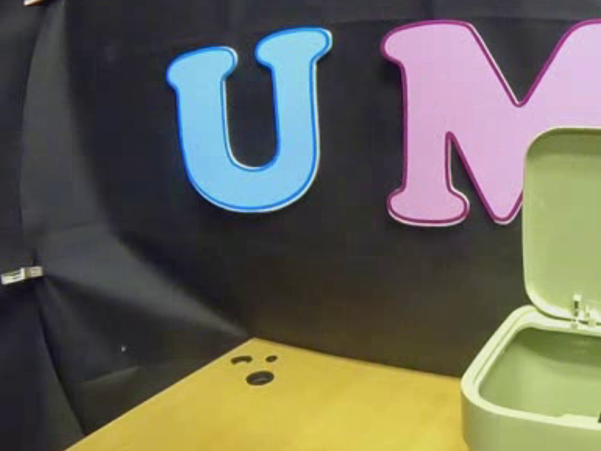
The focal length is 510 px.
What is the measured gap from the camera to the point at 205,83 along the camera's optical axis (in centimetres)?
75.7

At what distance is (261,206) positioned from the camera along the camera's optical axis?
2.560 feet

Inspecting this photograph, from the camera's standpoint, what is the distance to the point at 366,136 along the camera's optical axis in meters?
0.66

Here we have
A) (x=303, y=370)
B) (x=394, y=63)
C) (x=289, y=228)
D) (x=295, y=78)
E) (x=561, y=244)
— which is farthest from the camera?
(x=303, y=370)

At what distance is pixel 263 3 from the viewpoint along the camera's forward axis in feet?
2.26

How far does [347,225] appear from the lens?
2.376 feet

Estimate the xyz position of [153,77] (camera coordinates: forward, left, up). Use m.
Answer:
(0.822, 0.288, 0.284)

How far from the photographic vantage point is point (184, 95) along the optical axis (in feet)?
2.58

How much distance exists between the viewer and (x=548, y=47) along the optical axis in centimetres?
48.7

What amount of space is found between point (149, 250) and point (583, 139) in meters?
0.86

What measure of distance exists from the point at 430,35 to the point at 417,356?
555 millimetres

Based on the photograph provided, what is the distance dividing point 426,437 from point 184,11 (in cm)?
82.5

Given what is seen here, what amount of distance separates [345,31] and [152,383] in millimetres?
868

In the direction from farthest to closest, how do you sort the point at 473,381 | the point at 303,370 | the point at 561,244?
1. the point at 303,370
2. the point at 561,244
3. the point at 473,381

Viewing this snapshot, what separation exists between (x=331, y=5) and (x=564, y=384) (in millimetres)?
605

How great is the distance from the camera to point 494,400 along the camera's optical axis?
33.8 centimetres

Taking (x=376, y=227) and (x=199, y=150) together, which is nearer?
(x=376, y=227)

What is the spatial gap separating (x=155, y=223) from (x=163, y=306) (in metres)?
0.20

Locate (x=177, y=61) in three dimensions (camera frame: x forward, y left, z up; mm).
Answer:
(781, 236, 297)

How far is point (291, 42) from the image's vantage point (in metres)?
0.67

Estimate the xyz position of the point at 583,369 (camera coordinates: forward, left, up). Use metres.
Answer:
(0.400, -0.258, -0.154)

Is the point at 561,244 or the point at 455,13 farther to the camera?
the point at 455,13

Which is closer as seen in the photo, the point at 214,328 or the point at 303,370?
the point at 303,370
